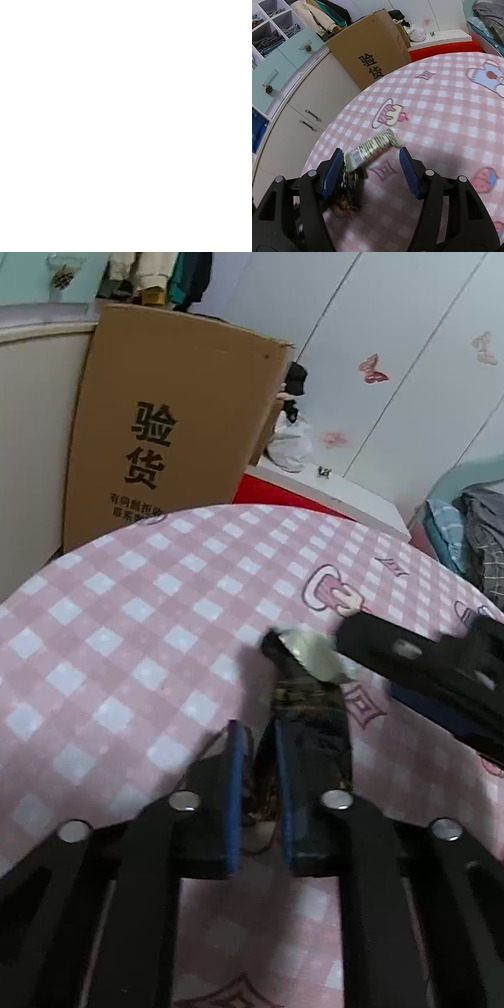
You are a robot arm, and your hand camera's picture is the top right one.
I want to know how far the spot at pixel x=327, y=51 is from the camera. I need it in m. The spot at pixel x=327, y=51 has a depth from the camera of 0.70 m.
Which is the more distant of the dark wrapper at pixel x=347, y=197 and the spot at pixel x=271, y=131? Between the dark wrapper at pixel x=347, y=197 and the spot at pixel x=271, y=131, the one lying at greater depth is the spot at pixel x=271, y=131.
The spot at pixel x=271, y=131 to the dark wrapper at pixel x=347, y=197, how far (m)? In the real scene, the spot at pixel x=271, y=131 and the dark wrapper at pixel x=347, y=197 are separated by 0.57 m, point to point.
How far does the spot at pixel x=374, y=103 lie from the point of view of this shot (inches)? Measured from the camera, the spot at pixel x=374, y=103 is 8 in away.
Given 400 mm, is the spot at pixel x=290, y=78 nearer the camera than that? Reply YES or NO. NO
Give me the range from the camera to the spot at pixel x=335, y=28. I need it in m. Along the camera's viewing axis, the spot at pixel x=335, y=28 is 0.70 m out.
